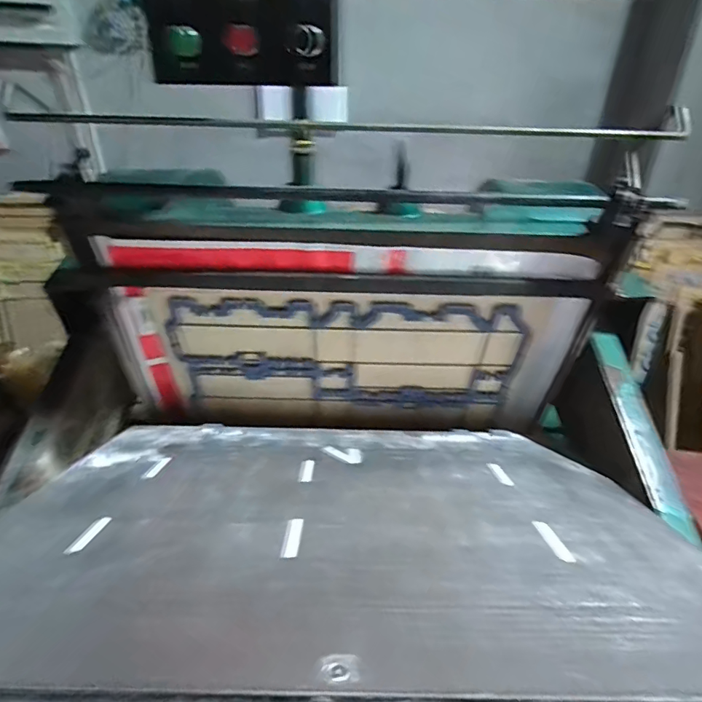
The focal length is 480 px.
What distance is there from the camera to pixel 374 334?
3.192ft

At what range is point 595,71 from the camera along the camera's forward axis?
214.8 cm

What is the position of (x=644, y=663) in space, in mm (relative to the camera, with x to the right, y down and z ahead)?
(272, 289, 442)

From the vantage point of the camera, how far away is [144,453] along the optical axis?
0.929 metres

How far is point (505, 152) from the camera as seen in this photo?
208.5cm

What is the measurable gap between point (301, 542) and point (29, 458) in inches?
20.12

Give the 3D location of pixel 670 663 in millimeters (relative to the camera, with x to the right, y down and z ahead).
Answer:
(295, 288, 440)

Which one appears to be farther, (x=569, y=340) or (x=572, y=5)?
(x=572, y=5)

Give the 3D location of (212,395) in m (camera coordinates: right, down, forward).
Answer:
(-0.330, 0.107, 1.133)

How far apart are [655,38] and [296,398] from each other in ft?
7.034

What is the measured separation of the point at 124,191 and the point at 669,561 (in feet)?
3.149

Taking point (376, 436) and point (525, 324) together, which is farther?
point (376, 436)

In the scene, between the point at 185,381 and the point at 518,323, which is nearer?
the point at 518,323

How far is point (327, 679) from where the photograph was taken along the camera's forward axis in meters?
0.418

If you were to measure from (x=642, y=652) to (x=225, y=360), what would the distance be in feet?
2.785

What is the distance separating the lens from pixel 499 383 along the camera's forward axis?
107.4 cm

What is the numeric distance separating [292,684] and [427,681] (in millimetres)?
119

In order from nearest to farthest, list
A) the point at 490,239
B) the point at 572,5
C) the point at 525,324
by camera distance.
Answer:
the point at 490,239
the point at 525,324
the point at 572,5

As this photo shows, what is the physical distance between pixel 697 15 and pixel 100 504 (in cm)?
250.4

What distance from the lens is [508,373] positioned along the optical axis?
1054 mm

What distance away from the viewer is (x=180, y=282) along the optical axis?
909 mm

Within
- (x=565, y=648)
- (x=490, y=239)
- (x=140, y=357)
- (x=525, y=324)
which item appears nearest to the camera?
(x=565, y=648)

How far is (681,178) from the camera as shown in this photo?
2.175 meters
